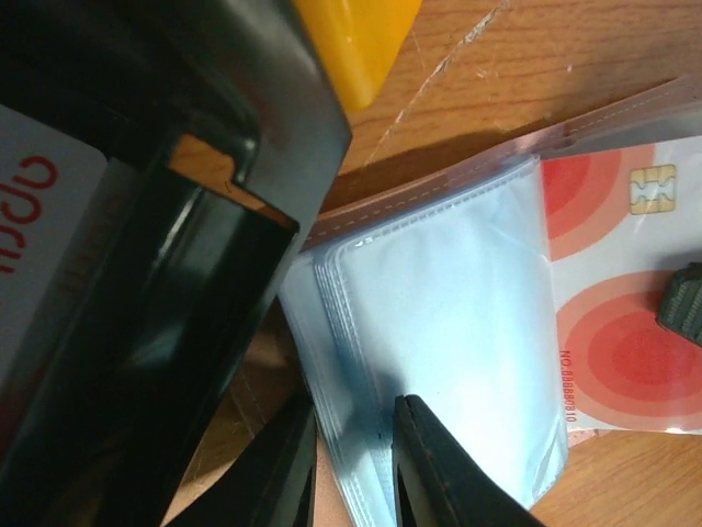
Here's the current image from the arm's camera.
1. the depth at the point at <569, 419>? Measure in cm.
It's 12.9cm away.
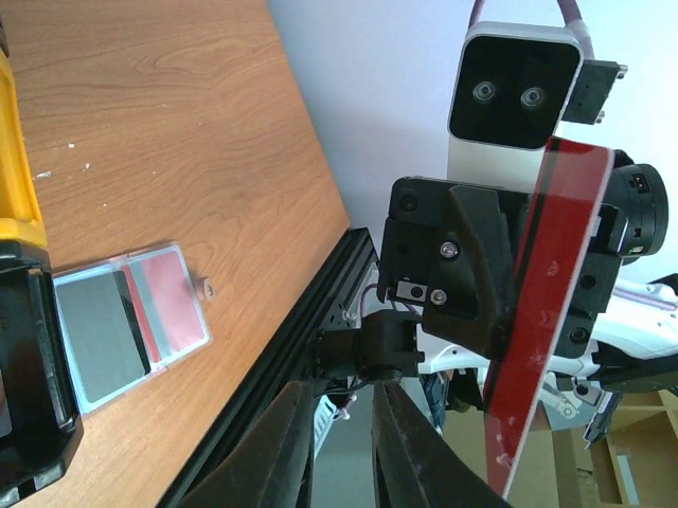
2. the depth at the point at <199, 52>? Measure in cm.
It's 47.1cm away.
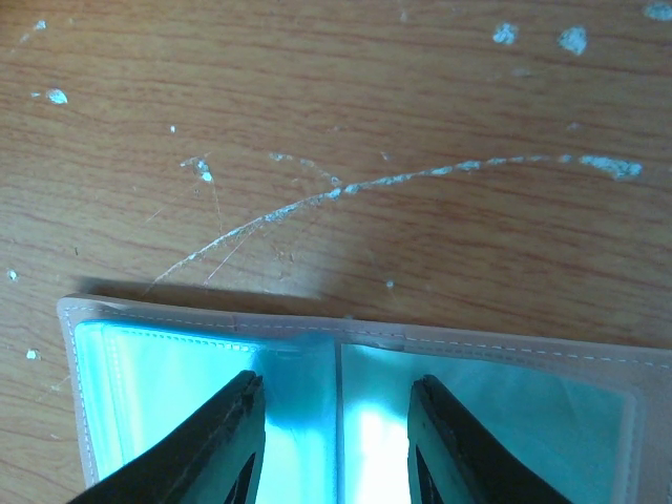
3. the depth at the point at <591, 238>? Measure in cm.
It's 8.2cm away.
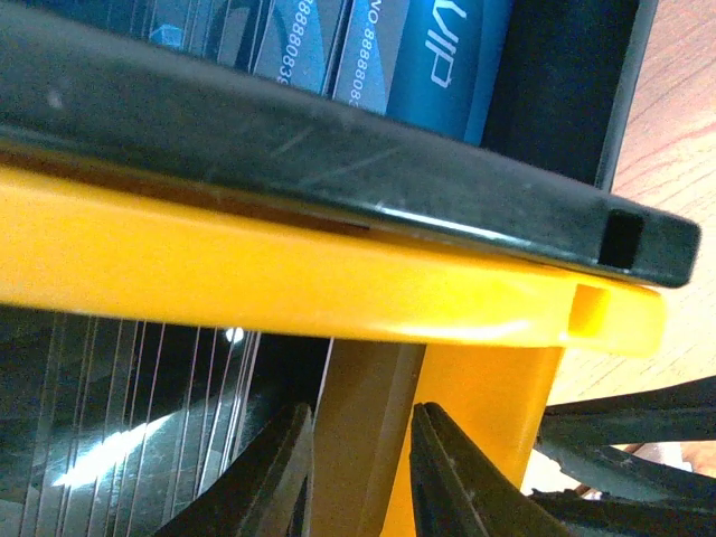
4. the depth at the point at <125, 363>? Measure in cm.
It's 9.3cm away.
